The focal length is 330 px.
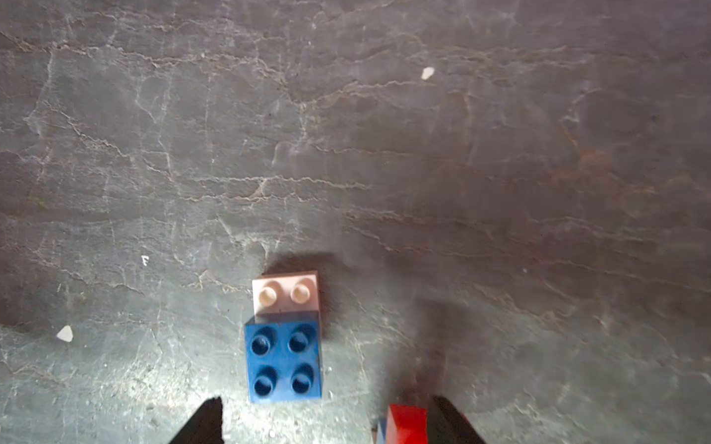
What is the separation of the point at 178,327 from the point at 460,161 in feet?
0.58

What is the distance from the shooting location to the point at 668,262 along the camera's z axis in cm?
19.6

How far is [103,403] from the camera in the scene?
0.17 meters

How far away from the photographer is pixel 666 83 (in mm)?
200

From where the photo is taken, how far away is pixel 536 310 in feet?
0.62

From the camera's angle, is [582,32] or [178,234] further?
[582,32]

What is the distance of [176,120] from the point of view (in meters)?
0.18

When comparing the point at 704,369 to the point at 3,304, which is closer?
the point at 3,304

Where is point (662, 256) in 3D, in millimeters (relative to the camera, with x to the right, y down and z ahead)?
(161, 18, 196)

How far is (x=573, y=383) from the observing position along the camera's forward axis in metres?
0.19

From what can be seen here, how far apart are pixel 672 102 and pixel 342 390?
0.23 metres

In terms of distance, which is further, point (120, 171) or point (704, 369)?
point (704, 369)

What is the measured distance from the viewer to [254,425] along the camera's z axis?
0.577 feet

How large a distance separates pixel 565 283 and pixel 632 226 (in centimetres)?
4.5

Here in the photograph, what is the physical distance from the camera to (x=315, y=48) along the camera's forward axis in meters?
0.19

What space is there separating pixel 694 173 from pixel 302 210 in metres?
0.21

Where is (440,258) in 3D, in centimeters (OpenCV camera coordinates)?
(4.5, 1.9, 18.7)

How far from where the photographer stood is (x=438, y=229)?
0.19 metres

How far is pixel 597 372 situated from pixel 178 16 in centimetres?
29.2

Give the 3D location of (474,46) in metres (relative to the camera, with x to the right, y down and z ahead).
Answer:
(0.063, -0.089, 0.193)

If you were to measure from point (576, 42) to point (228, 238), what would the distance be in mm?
213
